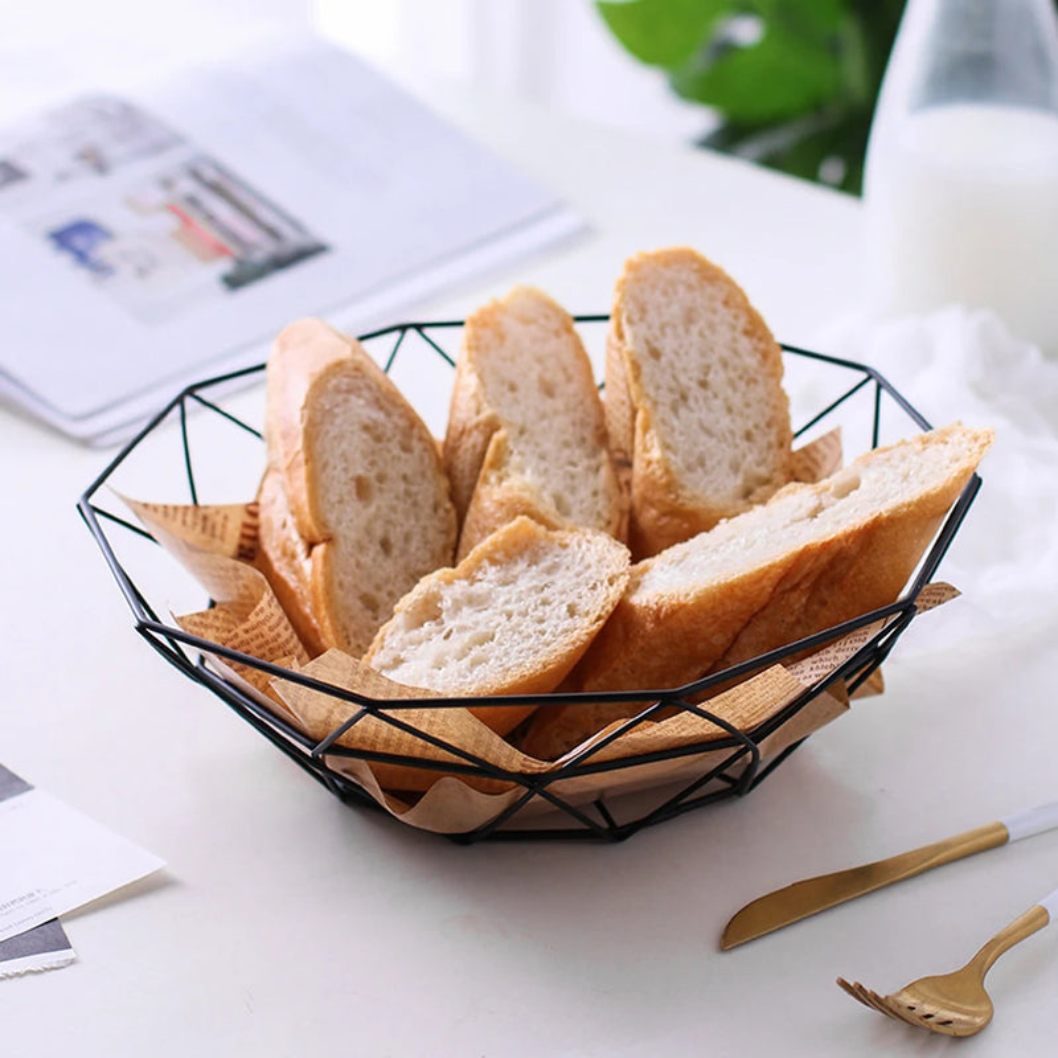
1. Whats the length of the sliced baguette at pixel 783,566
146 mm
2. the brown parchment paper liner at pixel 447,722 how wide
194 mm
